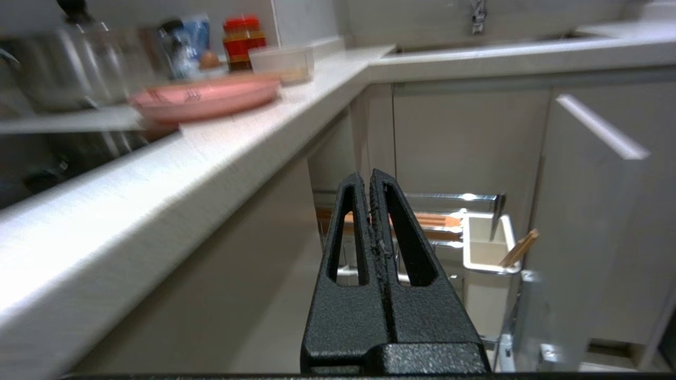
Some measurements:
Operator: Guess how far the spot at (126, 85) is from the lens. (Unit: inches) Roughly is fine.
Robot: 23 in, roughly.
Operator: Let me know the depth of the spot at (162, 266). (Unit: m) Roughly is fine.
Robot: Close to 0.23 m.
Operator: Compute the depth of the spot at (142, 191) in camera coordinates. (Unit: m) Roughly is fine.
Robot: Somewhere near 0.25 m.
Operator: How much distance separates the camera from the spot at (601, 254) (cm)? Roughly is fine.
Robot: Approximately 44 cm.
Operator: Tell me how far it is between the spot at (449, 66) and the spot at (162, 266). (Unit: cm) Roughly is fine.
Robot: 65 cm or so.
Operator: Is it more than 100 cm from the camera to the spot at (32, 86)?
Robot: No
